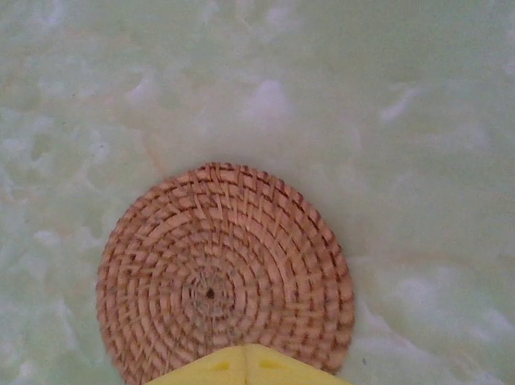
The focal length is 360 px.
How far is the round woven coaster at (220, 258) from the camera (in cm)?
15.2
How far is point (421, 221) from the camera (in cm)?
13.1
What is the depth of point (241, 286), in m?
0.143
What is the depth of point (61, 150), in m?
0.172
